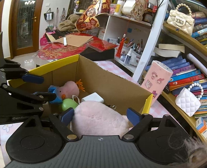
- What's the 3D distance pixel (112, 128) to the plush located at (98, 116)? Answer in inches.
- ~0.9 inches
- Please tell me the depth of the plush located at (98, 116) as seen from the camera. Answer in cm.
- ~11.4 centimetres
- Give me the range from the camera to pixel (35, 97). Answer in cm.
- ~11.3 centimetres
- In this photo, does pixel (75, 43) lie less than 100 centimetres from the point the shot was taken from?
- Yes
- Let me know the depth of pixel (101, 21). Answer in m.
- ~0.686 metres
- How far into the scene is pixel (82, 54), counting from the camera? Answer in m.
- ~0.503 metres
